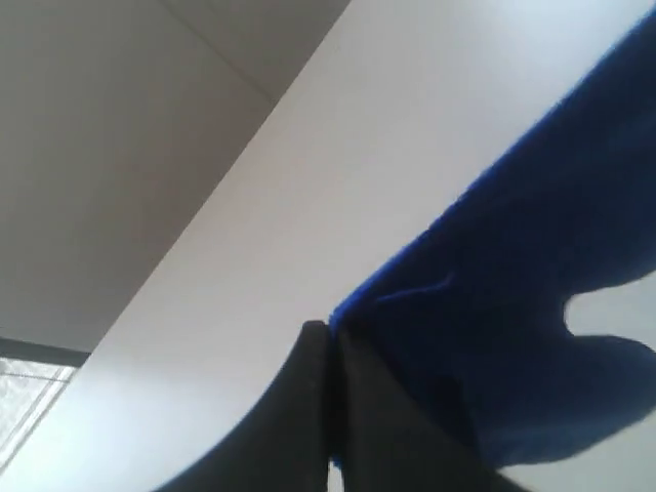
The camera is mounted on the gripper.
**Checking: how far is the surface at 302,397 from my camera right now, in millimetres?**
82 millimetres.

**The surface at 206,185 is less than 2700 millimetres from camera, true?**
Yes.

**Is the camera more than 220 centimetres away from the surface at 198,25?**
No.

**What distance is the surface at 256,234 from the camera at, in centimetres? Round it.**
72 centimetres.

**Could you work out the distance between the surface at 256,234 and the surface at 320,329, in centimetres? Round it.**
62 centimetres.

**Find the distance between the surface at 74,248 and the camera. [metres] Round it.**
1.13 metres.

